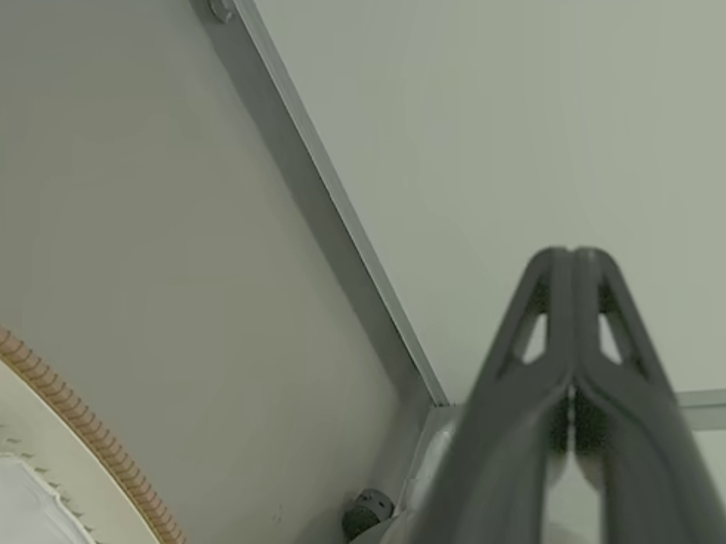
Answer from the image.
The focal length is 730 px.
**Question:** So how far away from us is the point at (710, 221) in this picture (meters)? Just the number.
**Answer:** 0.670

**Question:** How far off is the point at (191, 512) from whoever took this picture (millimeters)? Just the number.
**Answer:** 701

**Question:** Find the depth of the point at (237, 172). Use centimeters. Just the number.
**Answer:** 79.0

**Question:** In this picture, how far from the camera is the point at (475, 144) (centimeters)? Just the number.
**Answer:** 71.4

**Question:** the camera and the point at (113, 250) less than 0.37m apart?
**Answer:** No

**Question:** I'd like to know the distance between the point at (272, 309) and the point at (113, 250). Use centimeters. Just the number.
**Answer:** 20.4

